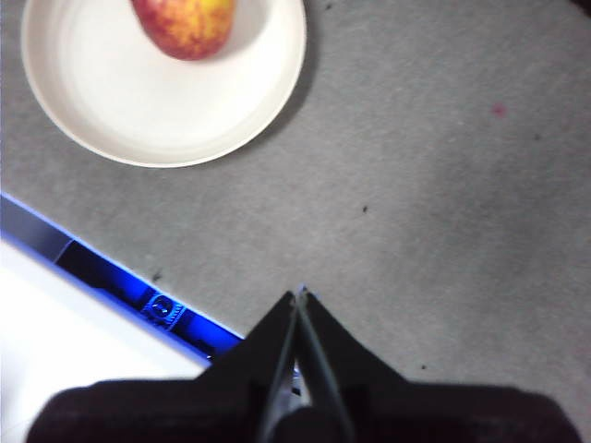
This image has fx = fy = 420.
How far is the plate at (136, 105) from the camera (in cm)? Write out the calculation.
Real span ≈ 18.9 cm
Opposite edges: (30, 83), (295, 83)
Span in the image = 295 - 30 = 265 px
Distance from the camera = focal length * real span / span in the image = 420 * 18.9 / 265 = 30.0 cm
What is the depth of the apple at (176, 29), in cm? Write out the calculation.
Real span ≈ 5.8 cm
Opposite edges: (144, 29), (230, 29)
Span in the image = 230 - 144 = 86 px
Distance from the camera = focal length * real span / span in the image = 420 * 5.8 / 86 = 28.3 cm
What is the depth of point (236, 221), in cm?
31.5
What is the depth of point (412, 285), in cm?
31.6
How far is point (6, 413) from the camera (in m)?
0.298
